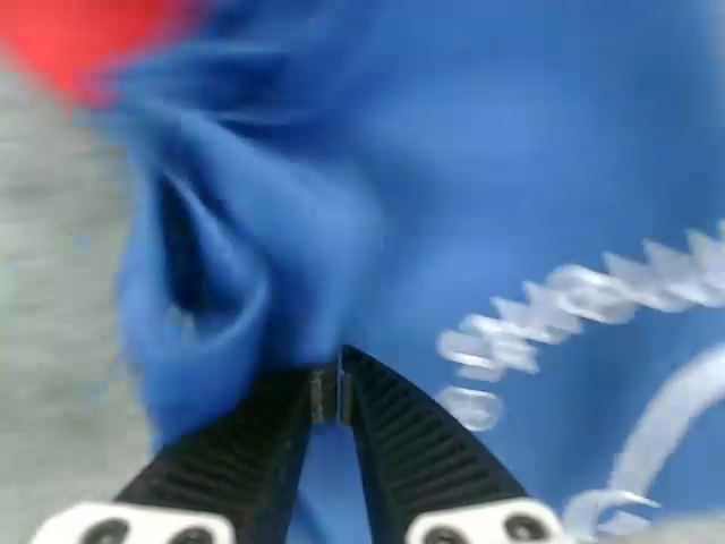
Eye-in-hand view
The blue shirt at (453,170) sits 13.2 centimetres from the camera.
The camera is separated from the spot at pixel (376,457) by 9.2 centimetres.
From the lens, the spot at pixel (109,482) is about 17.1 centimetres away.
The blue shirt at (453,170) and the spot at pixel (403,501) sit about 8.2 centimetres from each other.
In the real scene, the spot at pixel (109,482) and the spot at pixel (397,337) are separated by 11.1 centimetres, point to point.
The range from the camera to the spot at pixel (409,407) is 10.7 centimetres.
The segment joining the spot at pixel (409,407) and the spot at pixel (512,445) has a length of 6.9 centimetres.
The spot at pixel (403,501) has a depth from the camera of 8.1 centimetres.
